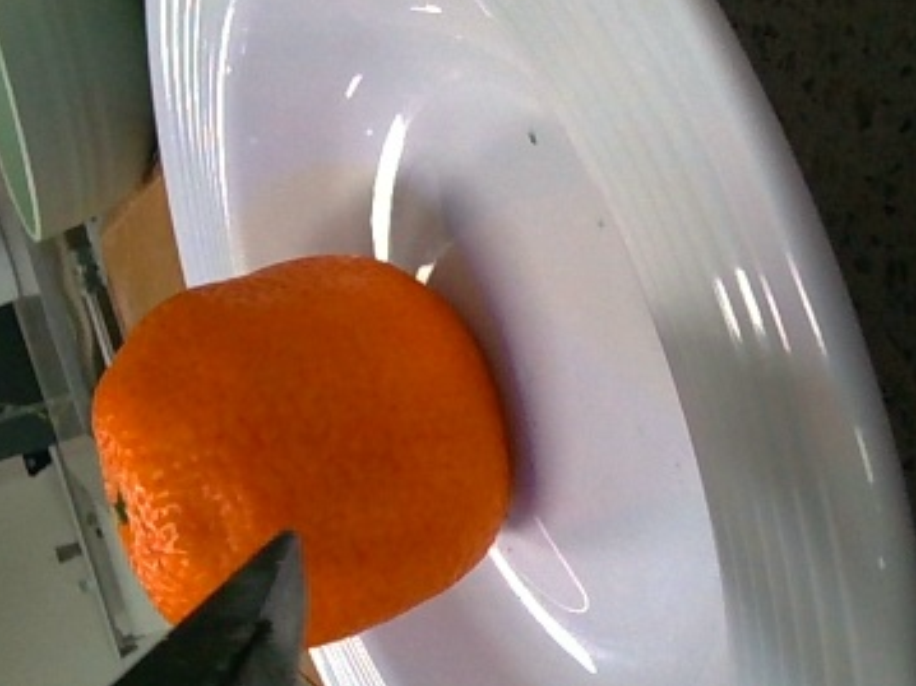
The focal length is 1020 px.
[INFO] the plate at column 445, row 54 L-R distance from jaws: 1.9 cm to the left
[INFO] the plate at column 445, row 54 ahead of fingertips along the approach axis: 8.2 cm
